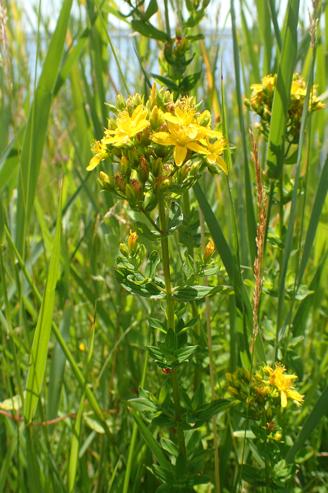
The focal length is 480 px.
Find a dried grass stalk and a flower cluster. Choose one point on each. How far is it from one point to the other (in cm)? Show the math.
Dried grass stalk: at (259, 235), depth ≈ 16.8 cm
Flower cluster: at (157, 148), depth ≈ 16.5 cm
Gap in the image plane ≈ 4.7 cm
Depth gap = 16.8 − 16.5 = 0.3 cm
Distance = √(gap in the image plane² + depth gap²) = √(4.7² + 0.3²) = 4.7 cm
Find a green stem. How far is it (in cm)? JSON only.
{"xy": [170, 321], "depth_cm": 17.5}
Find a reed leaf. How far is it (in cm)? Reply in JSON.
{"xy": [44, 329], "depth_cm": 18.8}
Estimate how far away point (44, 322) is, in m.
0.188
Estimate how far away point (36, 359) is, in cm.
18.9
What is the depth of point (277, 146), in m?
0.202
